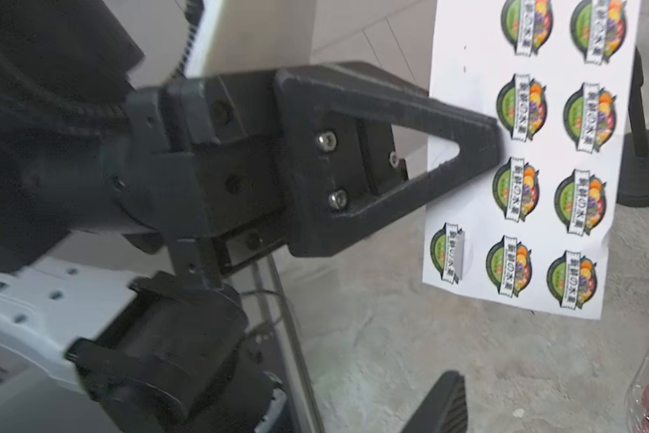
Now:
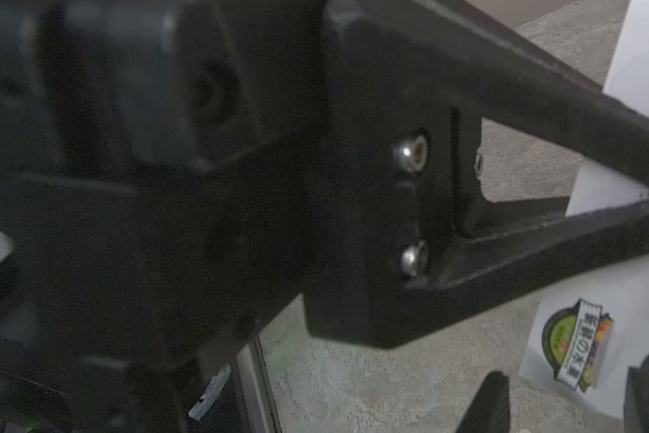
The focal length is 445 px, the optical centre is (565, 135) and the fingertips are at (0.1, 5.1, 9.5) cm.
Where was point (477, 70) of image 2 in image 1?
[348, 93]
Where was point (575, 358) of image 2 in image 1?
[450, 262]
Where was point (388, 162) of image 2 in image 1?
[312, 146]
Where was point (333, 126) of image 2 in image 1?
[284, 130]
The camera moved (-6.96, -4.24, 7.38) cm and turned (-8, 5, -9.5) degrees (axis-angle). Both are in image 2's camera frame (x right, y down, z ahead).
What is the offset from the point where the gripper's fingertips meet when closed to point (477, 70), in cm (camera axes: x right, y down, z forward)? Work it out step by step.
Match in image 1: (348, 93)
Lens distortion: small
Without the rotation = (348, 93) rotated by (8, -5, 9.5) degrees = (307, -16)
Parallax in x = 307 - 477 = -170 px
Pixels from centre = 307 - 565 = -258 px
Depth = (focal length * move right - pixels from centre * move ahead) / parallax = (445 * (-6.96) - (-258) * 7.38) / (-170) = (-3097.2 - (-1904.04)) / (-170) = -1193.16 / (-170) = 7.0 cm
Right of the camera = (x - centre x) * depth / focal length = (477 - 565) * 7.0 / 445 = -1.4 cm
Down from the camera = (y - centre y) * depth / focal length = (70 - 135) * 7.0 / 445 = -1.0 cm
Offset = (right, down, depth) - fingertips = (-1.4, -1.0, 7.0) - (0.1, 5.1, 9.5) = (-1.5, -6.1, -2.5) cm
Between the fingers? no
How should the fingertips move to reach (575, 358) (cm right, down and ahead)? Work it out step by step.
Match in image 1: (450, 262)
Lens distortion: small
Without the rotation = (450, 262) rotated by (8, -5, 9.5) degrees = (397, 176)
Parallax in y = 176 - 358 = -182 px
Pixels from centre = 176 - 135 = 41 px
Depth = (focal length * move down - pixels from centre * move ahead) / parallax = (445 * (-4.24) - 41 * 7.38) / (-182) = (-1886.8 - 302.58) / (-182) = -2189.38 / (-182) = 12.0 cm
Right of the camera: about 0.3 cm
Down from the camera: about 5.6 cm
Offset = (right, down, depth) - fingertips = (0.3, 5.6, 12.0) - (0.1, 5.1, 9.5) = (0.2, 0.5, 2.5) cm
Between the fingers? no
